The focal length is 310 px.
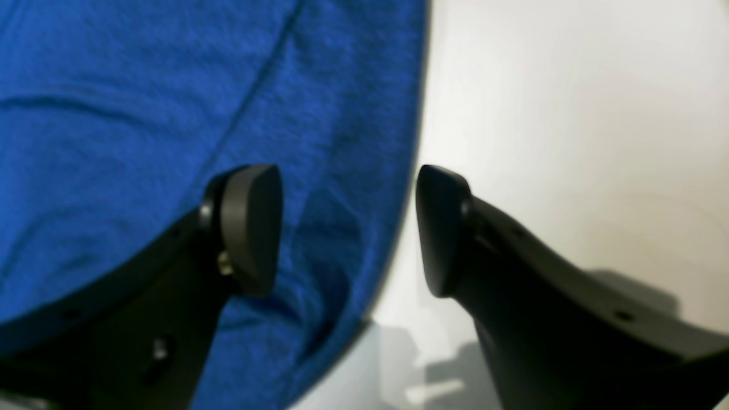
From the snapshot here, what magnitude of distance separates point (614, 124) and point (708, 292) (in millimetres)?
58

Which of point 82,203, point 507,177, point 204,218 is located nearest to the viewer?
point 204,218

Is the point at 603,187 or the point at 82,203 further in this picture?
the point at 82,203

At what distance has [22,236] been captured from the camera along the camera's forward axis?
0.204 m

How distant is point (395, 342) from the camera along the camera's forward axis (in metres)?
0.129

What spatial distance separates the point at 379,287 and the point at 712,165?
4.57 inches

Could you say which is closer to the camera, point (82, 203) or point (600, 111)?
point (600, 111)

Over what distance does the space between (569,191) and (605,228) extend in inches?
0.63

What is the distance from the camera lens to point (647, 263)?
0.317 feet

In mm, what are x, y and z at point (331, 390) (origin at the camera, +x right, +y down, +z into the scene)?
(-15, 83, 140)

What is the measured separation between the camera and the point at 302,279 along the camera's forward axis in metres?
0.136

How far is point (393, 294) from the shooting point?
130 mm

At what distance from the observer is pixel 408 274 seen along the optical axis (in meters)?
0.129

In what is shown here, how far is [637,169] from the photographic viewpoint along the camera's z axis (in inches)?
3.87

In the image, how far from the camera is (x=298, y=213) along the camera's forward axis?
14.0cm

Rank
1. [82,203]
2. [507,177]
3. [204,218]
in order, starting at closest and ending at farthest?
[204,218] < [507,177] < [82,203]

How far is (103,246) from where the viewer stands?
0.615 ft

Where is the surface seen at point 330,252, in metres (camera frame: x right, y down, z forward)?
(-0.014, 0.020, 0.136)

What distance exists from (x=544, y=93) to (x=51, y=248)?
28.6cm

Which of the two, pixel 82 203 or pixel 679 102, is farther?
pixel 82 203

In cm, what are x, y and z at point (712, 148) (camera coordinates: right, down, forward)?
(10.5, -1.7, 9.2)

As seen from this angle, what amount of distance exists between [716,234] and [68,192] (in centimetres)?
30.7

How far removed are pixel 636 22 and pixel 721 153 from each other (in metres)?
0.048
